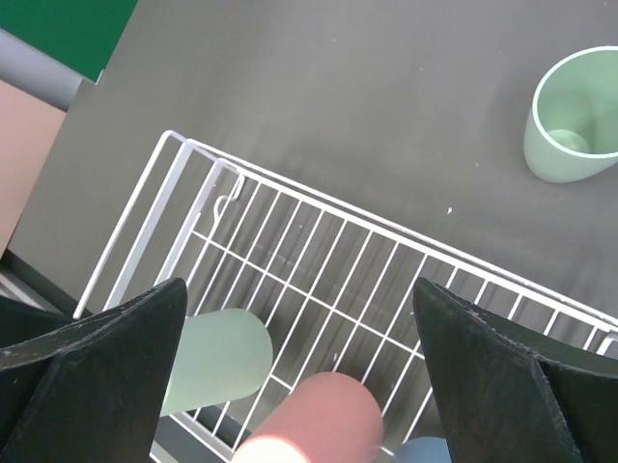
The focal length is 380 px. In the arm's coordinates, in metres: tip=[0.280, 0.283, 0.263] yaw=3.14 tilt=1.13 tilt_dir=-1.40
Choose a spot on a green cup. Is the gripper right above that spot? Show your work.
Green cup: at (572, 129)
Where the gripper would land: (388, 306)
Gap right in the picture ≈ 0.176 m
Gap up in the picture ≈ 0.156 m
Picture right, in the arm's axes = (cos(yaw), sin(yaw)) = (cos(3.14), sin(3.14)) = (-1.000, 0.002)
Picture up, in the arm's axes = (-sin(yaw), cos(yaw)) = (-0.002, -1.000)
Move = gap right × picture right + gap up × picture up = 0.176 × (-1.000, 0.002) + 0.156 × (-0.002, -1.000) = (-0.176, -0.156) m
New position = tip + move = (0.280, 0.283) + (-0.176, -0.156) = (0.104, 0.127) m
Distance to move = √((-0.176)² + (-0.156)²) = 0.235 m
Lined up (within 0.02 m)? 0.235 ≥ 0.02, so no
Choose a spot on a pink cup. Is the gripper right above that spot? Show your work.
Pink cup: at (329, 420)
Where the gripper would land: (388, 306)
Gap right in the picture ≈ -0.025 m
Gap up in the picture ≈ -0.079 m
Picture right, in the arm's axes = (cos(yaw), sin(yaw)) = (cos(3.14), sin(3.14)) = (-1.000, 0.002)
Picture up, in the arm's axes = (-sin(yaw), cos(yaw)) = (-0.002, -1.000)
Move = gap right × picture right + gap up × picture up = -0.025 × (-1.000, 0.002) + (-0.079) × (-0.002, -1.000) = (0.025, 0.079) m
New position = tip + move = (0.280, 0.283) + (0.025, 0.079) = (0.305, 0.362) m
Distance to move = √(0.025² + 0.079²) = 0.083 m
Lined up (within 0.02 m)? 0.083 ≥ 0.02, so no
